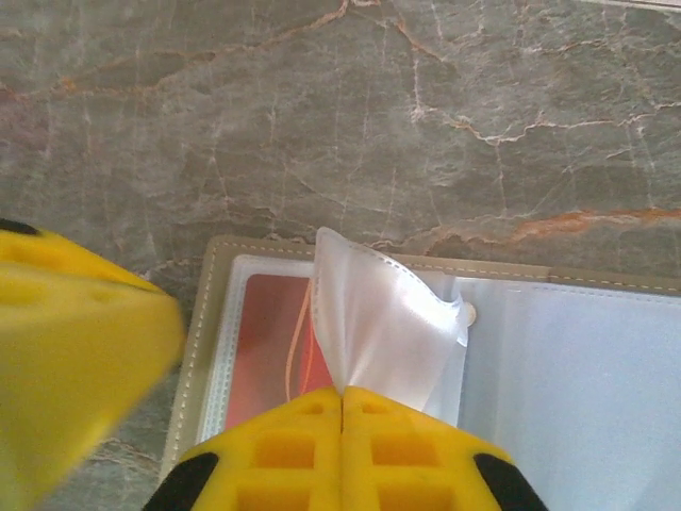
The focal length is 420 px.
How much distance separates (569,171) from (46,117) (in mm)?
202

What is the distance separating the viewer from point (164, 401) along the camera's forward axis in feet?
0.437

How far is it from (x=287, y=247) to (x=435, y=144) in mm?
57

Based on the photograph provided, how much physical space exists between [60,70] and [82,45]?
0.015 m

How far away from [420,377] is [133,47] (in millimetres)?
172

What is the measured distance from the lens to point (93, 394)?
0.230ft

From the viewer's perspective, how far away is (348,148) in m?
0.138

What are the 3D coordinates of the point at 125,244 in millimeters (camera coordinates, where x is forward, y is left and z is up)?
(151, 80, 3)

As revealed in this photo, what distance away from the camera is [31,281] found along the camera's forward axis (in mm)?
72

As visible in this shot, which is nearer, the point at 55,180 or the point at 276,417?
the point at 276,417

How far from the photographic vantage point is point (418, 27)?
14.1 cm

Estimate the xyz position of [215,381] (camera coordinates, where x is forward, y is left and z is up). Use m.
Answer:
(0.130, 0.041, -0.041)

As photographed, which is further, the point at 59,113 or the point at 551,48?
the point at 59,113

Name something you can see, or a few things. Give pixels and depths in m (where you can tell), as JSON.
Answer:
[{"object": "loose clear pocket leaf", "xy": [383, 320]}, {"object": "holder", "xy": [204, 320], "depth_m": 0.136}]

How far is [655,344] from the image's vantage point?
10.2 cm

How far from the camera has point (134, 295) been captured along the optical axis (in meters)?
0.080

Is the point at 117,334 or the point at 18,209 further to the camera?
the point at 18,209

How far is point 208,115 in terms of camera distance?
15.4 centimetres
